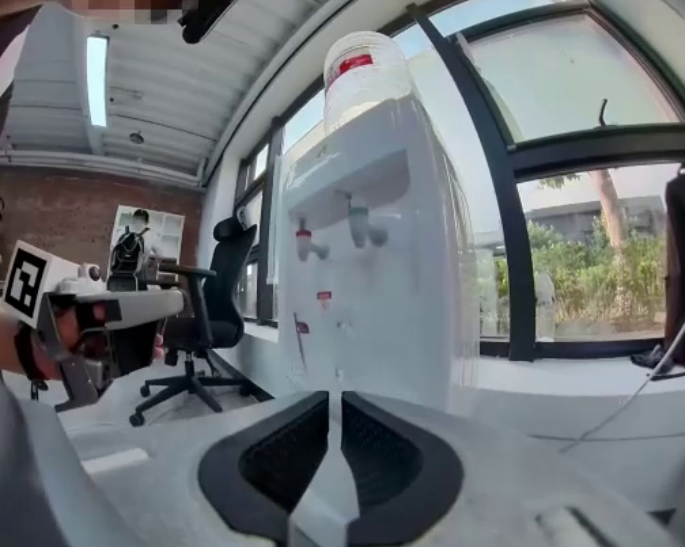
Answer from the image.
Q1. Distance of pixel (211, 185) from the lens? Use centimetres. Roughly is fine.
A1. 275 cm

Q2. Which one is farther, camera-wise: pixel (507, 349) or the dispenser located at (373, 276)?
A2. pixel (507, 349)

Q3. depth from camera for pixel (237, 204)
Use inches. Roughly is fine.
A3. 97 in

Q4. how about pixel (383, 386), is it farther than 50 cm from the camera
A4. no

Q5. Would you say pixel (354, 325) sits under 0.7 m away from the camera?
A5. yes

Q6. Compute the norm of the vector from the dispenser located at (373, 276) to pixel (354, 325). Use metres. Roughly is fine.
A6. 0.07 m

